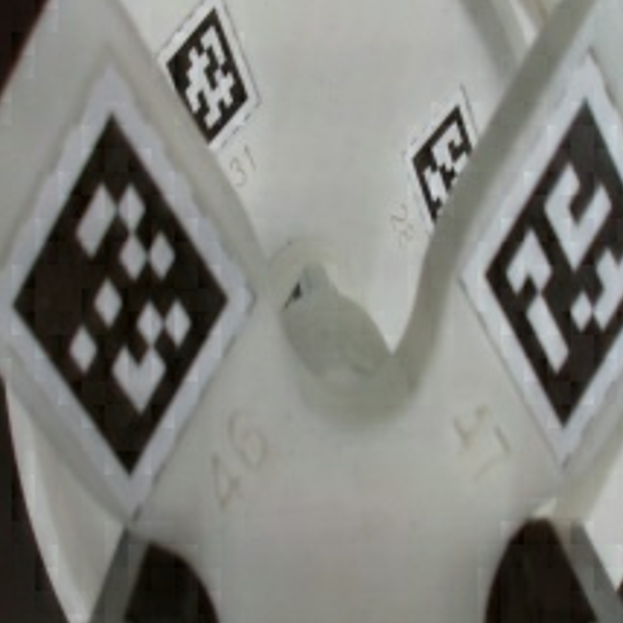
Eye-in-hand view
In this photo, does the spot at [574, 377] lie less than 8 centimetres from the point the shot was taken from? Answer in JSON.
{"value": true}

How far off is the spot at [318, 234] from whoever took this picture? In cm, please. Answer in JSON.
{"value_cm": 14.2}

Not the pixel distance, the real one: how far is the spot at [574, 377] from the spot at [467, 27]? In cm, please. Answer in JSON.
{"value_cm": 12.9}

